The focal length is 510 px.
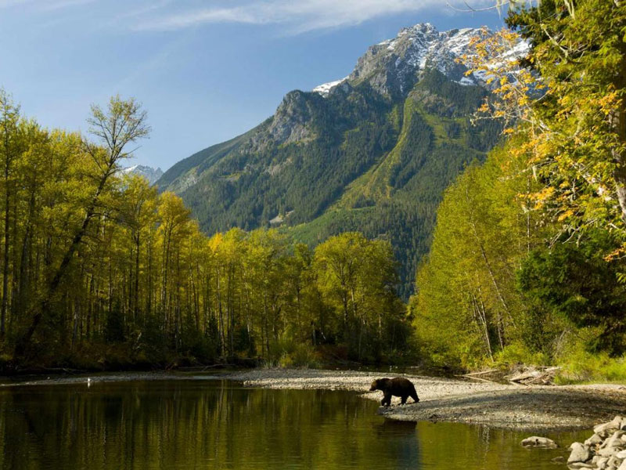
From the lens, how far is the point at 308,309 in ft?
220

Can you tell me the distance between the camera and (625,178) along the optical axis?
10.1m

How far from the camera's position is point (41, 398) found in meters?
20.1

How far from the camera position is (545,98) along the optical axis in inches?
592

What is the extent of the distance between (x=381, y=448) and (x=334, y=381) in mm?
20274

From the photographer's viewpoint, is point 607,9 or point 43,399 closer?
point 607,9

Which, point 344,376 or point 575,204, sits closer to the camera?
point 575,204

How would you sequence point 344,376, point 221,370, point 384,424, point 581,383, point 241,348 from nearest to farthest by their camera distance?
1. point 384,424
2. point 581,383
3. point 344,376
4. point 221,370
5. point 241,348

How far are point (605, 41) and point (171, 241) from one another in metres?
42.6

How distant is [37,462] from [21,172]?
2559 cm

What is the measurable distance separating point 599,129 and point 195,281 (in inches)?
2112

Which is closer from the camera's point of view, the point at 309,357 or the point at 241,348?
the point at 309,357

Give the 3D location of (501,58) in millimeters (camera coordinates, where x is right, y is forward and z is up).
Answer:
(4329, 11727, 4059)

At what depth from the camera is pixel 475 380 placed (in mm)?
33125

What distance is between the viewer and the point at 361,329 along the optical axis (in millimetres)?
60719

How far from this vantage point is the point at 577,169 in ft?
36.9

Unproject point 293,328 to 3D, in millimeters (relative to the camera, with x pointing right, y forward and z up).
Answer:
(-2393, 61125, -11213)

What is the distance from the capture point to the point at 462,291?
39.6m

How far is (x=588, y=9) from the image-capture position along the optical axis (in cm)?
1045

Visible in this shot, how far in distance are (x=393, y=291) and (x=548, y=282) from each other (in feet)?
192

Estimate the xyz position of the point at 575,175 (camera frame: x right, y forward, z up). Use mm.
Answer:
(5838, 11336, 1331)

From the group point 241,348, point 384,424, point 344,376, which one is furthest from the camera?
point 241,348

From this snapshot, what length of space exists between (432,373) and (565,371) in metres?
14.3
